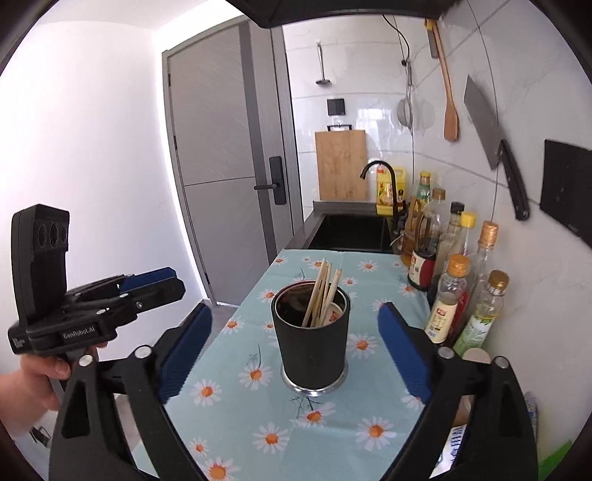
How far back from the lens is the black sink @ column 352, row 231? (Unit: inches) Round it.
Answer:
45
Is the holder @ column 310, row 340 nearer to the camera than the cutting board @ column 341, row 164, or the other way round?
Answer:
holder
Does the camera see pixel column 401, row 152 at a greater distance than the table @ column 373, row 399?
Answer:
yes
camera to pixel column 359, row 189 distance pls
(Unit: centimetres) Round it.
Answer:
110
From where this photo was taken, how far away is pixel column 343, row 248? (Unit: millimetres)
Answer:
1188
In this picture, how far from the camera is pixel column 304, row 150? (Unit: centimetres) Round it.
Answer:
112
